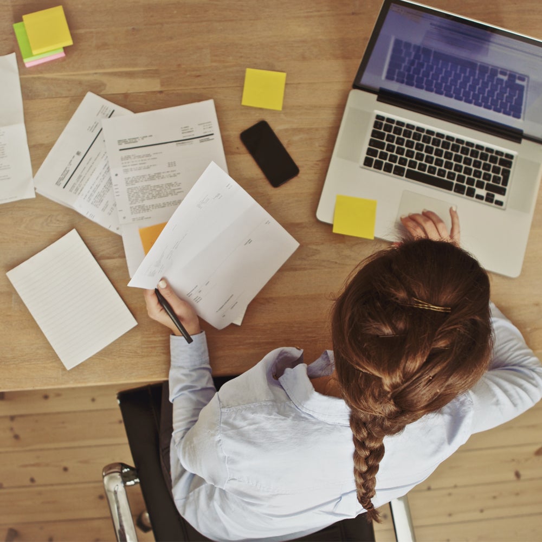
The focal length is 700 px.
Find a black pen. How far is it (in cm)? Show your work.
Position in the image: (173, 316)
Opposite edges: (154, 288), (191, 342)
Size in pixels = sqrt((191 - 154)**2 + (342 - 288)**2) = 65 px
Real size ~ 11.1 cm
Depth = focal length * real size / size in pixels = 700 * 11.1 / 65 = 119.5 cm
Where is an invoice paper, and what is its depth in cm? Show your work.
Position in the image: (216, 249)
Opposite edges: (180, 296), (255, 201)
Size in pixels = sqrt((255 - 180)**2 + (296 - 201)**2) = 121 px
Real size ~ 21.0 cm
Depth = focal length * real size / size in pixels = 700 * 21.0 / 121 = 121.5 cm
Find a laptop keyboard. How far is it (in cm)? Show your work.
Position in the image: (439, 160)
Opposite edges: (369, 138), (508, 181)
Size in pixels = sqrt((508 - 369)**2 + (181 - 138)**2) = 145 px
Real size ~ 26.7 cm
Depth = focal length * real size / size in pixels = 700 * 26.7 / 145 = 128.9 cm
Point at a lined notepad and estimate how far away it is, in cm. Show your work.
Position in the image: (71, 299)
Opposite edges: (41, 251), (102, 348)
Size in pixels = sqrt((102 - 41)**2 + (348 - 251)**2) = 115 px
Real size ~ 20.3 cm
Depth = focal length * real size / size in pixels = 700 * 20.3 / 115 = 123.6 cm
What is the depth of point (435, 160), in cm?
128.3
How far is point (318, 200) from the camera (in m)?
1.29
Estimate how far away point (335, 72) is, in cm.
132.4
